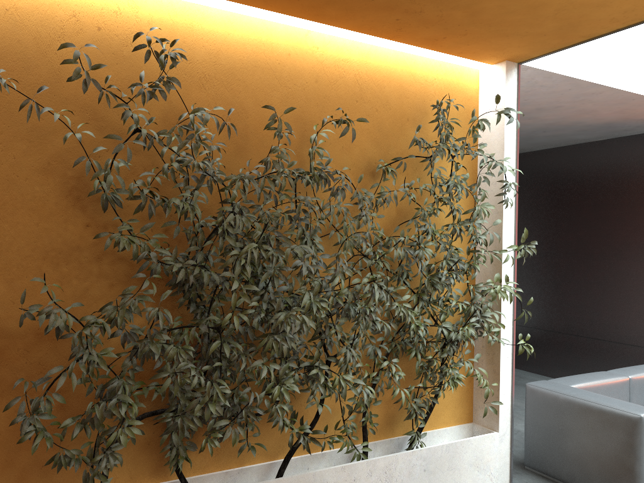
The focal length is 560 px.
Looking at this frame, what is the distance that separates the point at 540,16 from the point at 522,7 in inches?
6.7

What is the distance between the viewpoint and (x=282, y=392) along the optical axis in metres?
2.96

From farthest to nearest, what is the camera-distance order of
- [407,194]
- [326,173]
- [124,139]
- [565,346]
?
[565,346], [407,194], [326,173], [124,139]

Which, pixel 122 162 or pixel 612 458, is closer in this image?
pixel 122 162

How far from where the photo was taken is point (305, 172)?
314 centimetres

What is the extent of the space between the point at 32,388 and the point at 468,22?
305 centimetres

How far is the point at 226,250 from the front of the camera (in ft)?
9.52

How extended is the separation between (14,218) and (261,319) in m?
1.26

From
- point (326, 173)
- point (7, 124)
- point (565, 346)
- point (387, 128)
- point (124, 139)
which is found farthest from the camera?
point (565, 346)

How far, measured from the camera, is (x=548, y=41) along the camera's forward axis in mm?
3528

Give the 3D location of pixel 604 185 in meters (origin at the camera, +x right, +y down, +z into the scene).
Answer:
(3.37, -0.66, 6.66)

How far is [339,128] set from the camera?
352 cm

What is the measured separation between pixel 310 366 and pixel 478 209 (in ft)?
4.80

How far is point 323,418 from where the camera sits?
11.4 feet

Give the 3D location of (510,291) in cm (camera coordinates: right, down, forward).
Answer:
(126, 34, 374)

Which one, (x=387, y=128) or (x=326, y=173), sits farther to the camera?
(x=387, y=128)

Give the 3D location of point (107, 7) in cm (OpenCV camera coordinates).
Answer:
(-109, -119, 283)

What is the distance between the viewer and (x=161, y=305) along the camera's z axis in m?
2.98

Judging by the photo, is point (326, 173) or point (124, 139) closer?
point (124, 139)

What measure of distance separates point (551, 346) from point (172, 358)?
603 cm

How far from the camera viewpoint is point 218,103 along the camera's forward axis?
123 inches

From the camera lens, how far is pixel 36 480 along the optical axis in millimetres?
2691

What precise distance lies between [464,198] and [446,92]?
763 millimetres
